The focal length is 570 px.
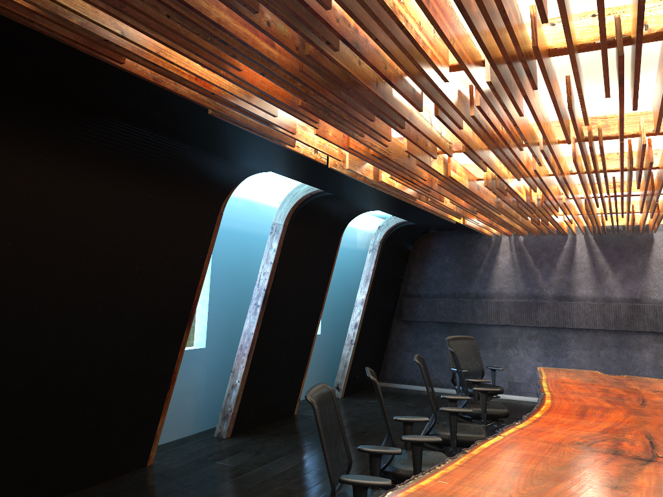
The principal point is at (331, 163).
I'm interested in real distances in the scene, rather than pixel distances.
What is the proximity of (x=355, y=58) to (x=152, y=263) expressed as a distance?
342cm

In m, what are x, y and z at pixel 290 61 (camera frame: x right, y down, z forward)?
(-0.21, -0.52, 2.90)

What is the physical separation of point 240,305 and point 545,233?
5.48 m

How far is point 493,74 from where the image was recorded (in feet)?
10.00

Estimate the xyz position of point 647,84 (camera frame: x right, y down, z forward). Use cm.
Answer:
(262, -65, 470)

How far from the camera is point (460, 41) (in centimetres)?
269

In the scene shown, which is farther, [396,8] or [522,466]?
[522,466]

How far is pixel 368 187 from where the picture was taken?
22.0ft

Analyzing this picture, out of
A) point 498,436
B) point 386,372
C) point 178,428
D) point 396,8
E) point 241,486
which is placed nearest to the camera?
point 396,8

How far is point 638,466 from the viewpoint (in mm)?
3502

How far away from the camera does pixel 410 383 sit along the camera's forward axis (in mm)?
11096

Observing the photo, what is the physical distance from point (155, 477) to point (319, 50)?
494 centimetres

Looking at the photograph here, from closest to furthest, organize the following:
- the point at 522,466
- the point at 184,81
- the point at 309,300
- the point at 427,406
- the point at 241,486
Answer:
1. the point at 184,81
2. the point at 522,466
3. the point at 241,486
4. the point at 309,300
5. the point at 427,406

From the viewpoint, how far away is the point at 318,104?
3.46 meters

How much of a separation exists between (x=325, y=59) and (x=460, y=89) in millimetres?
1075

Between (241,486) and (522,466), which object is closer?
(522,466)

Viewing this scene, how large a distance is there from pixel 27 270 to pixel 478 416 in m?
4.87

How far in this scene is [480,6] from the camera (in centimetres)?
218

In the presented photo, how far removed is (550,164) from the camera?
15.7 feet

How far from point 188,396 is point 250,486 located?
2.13 meters

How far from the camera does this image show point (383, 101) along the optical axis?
332 cm

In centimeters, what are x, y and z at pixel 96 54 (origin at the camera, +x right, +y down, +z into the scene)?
(-114, -53, 275)

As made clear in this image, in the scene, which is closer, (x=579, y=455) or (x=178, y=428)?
(x=579, y=455)
